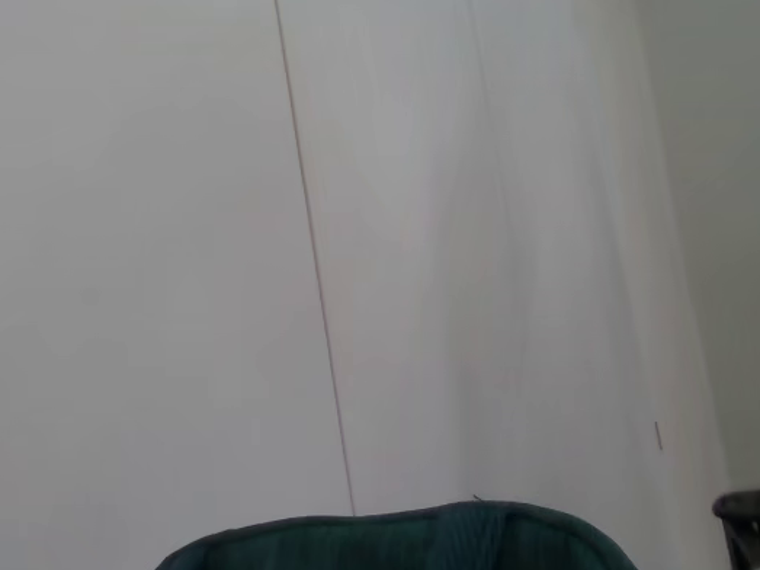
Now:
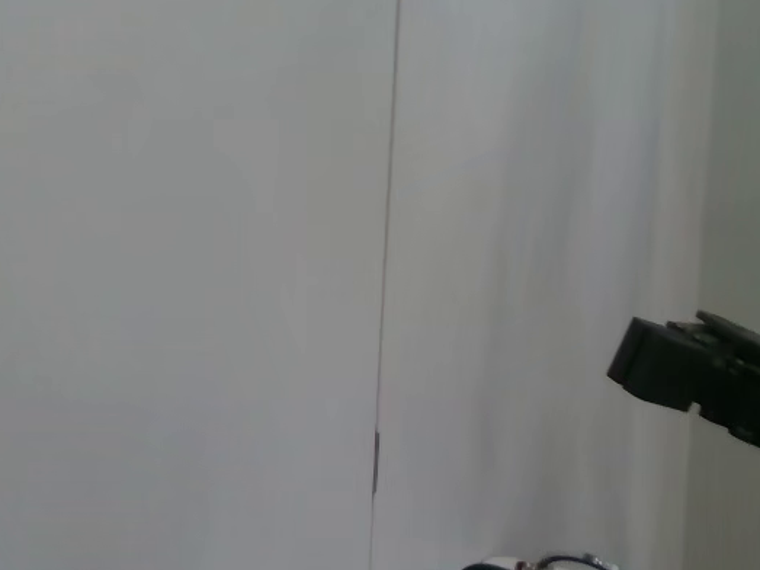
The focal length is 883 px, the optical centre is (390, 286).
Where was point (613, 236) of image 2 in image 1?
[580, 307]
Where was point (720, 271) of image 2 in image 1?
[714, 323]
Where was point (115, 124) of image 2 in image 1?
[46, 284]
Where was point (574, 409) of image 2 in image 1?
[575, 475]
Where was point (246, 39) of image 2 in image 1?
[155, 198]
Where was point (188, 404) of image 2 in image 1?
[152, 509]
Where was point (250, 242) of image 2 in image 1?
[189, 362]
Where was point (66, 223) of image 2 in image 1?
[13, 369]
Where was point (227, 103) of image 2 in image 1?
[146, 252]
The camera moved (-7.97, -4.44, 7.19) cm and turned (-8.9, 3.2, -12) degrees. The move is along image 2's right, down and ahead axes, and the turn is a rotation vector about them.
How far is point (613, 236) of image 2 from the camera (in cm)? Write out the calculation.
Match in image 1: (580, 307)
Lens distortion: small
Without the rotation = (580, 307) rotated by (8.9, -3.2, 12) degrees = (536, 205)
Disparity in x = 536 - 613 = -77 px
Pixels from centre = 536 - 390 = 146 px
Depth = (focal length · move right - pixels from centre · move ahead) / disparity = (883 · (-7.97) - 146 · 7.19) / (-77) = (-7037.51 - 1049.74) / (-77) = -8087.25 / (-77) = 105.0 cm
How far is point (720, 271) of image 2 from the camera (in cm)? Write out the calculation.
Match in image 1: (714, 323)
Lens distortion: small
Without the rotation = (714, 323) rotated by (8.9, -3.2, 12) degrees = (659, 247)
Disparity in x = 659 - 720 = -61 px
Pixels from centre = 659 - 390 = 269 px
Depth = (focal length · move right - pixels from centre · move ahead) / disparity = (883 · (-7.97) - 269 · 7.19) / (-61) = (-7037.51 - 1934.11) / (-61) = -8971.62 / (-61) = 147.1 cm
